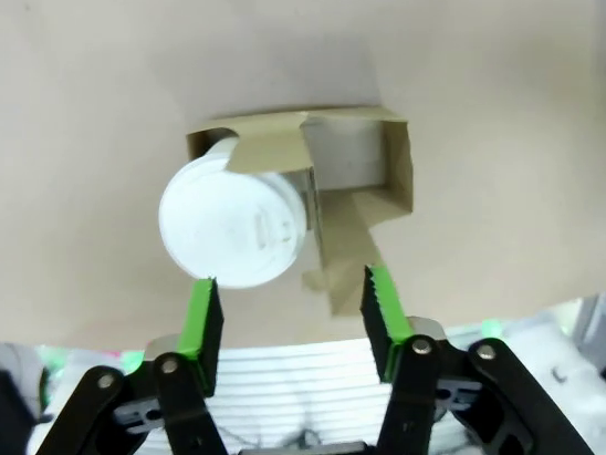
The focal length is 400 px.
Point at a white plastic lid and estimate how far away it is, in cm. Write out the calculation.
Location: (233, 228)
Edges: (163, 195), (297, 251)
Span in pixels = sqrt((297 - 163)^2 + (251 - 195)^2) = 145 px
Actual span ≈ 8.7 cm
Distance from the camera = focal length * actual span / span in pixels = 400 * 8.7 / 145 = 24.0 cm
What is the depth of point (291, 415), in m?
0.695
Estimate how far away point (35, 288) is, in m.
0.454
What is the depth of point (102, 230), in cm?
42.8
